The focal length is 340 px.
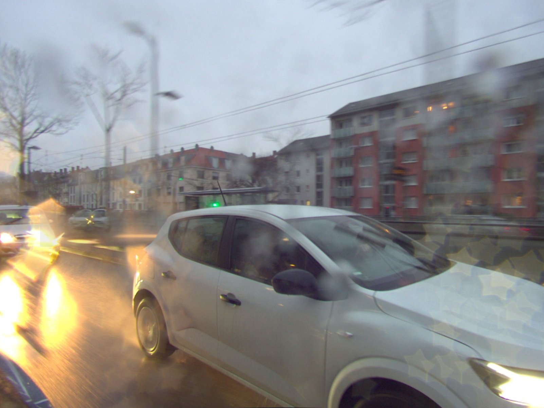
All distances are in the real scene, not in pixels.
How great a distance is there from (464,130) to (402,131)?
675 centimetres

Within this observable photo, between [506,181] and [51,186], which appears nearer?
[506,181]

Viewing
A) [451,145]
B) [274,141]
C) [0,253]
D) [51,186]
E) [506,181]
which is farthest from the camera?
[51,186]

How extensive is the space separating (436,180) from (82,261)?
125ft

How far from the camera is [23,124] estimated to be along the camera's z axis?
22834 mm

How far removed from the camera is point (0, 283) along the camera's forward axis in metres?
10.4

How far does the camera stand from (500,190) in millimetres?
33190

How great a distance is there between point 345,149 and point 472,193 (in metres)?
16.1

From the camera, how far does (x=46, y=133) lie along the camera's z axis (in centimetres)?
2185

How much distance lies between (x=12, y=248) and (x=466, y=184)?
37.7 metres

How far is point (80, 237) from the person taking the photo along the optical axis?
45.2 ft

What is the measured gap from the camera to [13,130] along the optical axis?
2178 cm

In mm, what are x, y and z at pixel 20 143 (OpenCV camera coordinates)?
(-16268, -3847, 22614)

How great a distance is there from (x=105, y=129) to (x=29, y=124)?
13700 mm

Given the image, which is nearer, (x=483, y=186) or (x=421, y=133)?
(x=483, y=186)

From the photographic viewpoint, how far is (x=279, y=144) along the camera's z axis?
69.6ft

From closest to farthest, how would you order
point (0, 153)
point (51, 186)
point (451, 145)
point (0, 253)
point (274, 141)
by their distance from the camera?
point (0, 253), point (274, 141), point (0, 153), point (451, 145), point (51, 186)

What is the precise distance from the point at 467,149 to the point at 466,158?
70.2 inches

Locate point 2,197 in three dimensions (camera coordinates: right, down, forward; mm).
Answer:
(-8081, -202, 10490)

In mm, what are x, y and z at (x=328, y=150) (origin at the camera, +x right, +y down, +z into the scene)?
(9113, -8327, 53875)

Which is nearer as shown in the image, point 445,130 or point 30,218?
point 30,218

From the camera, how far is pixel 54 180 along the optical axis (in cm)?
5758

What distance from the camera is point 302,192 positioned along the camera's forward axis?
5740 cm
